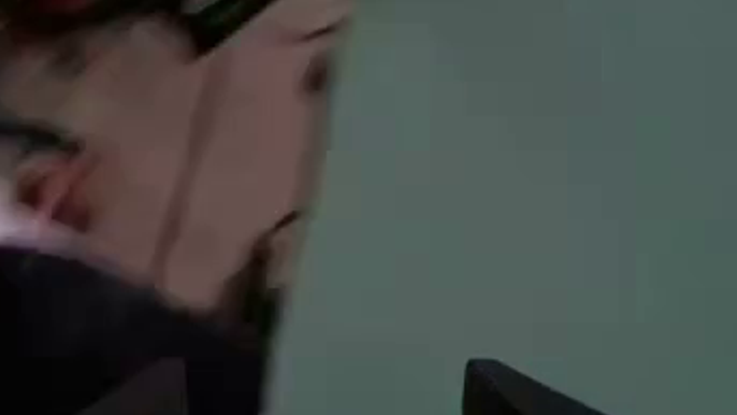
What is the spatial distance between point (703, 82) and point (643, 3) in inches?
2.89

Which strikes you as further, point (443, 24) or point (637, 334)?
point (443, 24)

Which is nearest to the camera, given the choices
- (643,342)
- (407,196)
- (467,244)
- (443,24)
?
(643,342)

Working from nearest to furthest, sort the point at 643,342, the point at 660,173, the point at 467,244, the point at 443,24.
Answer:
the point at 643,342 < the point at 660,173 < the point at 467,244 < the point at 443,24

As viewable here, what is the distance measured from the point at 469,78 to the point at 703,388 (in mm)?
257

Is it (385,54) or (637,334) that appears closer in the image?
(637,334)

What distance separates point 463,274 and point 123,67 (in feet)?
11.338

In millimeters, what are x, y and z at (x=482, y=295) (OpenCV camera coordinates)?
(59, 47, 382)

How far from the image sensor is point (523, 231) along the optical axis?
1.266 ft

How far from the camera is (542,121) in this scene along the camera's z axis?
418 millimetres

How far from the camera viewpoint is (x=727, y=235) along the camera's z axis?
314 millimetres

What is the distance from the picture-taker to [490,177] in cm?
42.2

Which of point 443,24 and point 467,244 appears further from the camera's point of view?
point 443,24

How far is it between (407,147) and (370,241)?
2.84 inches

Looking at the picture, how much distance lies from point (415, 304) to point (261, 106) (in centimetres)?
219.4

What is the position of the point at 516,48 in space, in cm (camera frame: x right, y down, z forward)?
(9.0, -9.8, 46.4)

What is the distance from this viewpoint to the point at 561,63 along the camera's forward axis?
43.1 cm

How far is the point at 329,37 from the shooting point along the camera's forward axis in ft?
2.124

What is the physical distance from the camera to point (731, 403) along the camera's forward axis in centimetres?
27.9

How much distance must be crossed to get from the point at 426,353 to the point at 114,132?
130.81 inches

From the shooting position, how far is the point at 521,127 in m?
0.427

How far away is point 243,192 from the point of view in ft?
7.559

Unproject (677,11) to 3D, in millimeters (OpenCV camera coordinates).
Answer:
(156, -99, 394)
